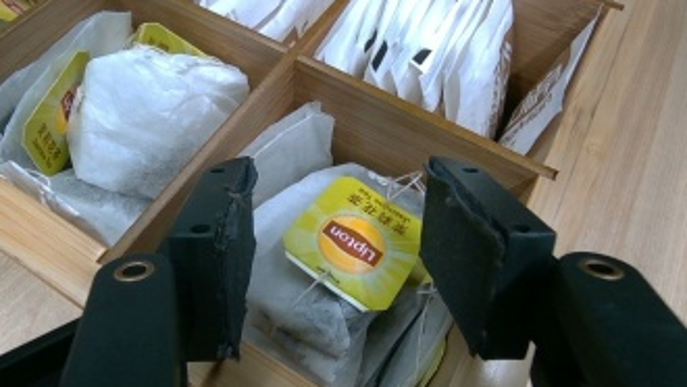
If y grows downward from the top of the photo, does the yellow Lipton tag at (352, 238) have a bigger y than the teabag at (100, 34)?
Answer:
Yes.
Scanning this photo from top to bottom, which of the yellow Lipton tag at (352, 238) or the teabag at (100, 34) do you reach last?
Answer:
The yellow Lipton tag.
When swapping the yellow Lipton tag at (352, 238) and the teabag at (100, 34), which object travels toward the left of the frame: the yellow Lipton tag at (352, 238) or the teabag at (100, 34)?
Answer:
The yellow Lipton tag.
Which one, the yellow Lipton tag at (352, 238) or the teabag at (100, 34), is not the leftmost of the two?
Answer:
The yellow Lipton tag.
